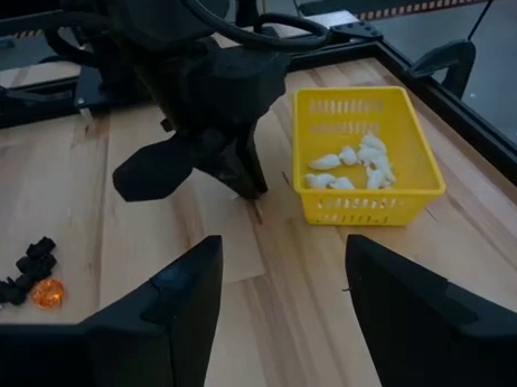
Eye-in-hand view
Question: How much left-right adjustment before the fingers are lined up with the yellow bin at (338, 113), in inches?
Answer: right 3.3 in

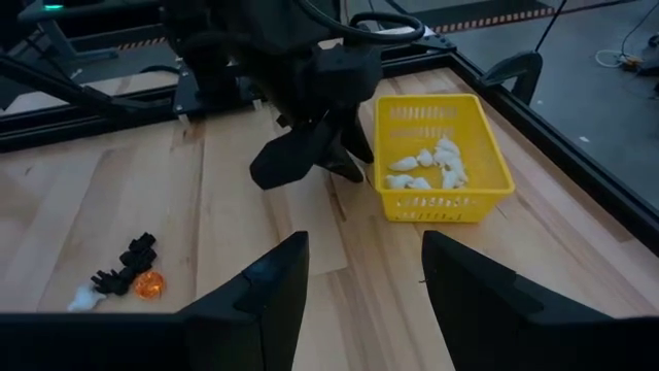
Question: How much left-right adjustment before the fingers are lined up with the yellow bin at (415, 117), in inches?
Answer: right 3.3 in

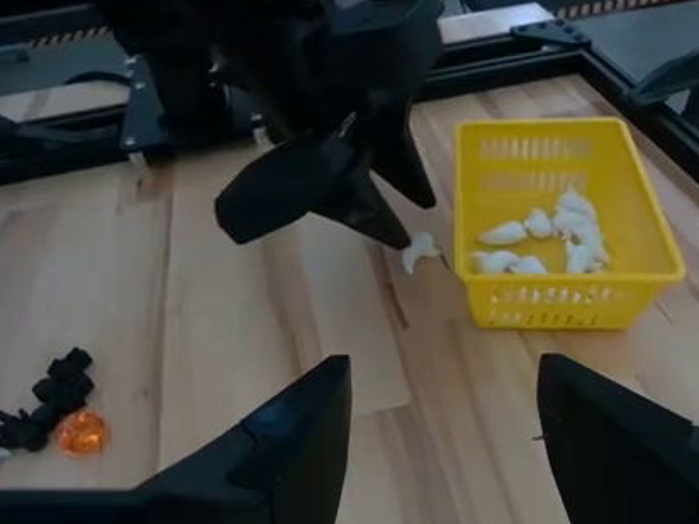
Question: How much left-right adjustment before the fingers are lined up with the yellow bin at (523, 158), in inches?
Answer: right 3.2 in

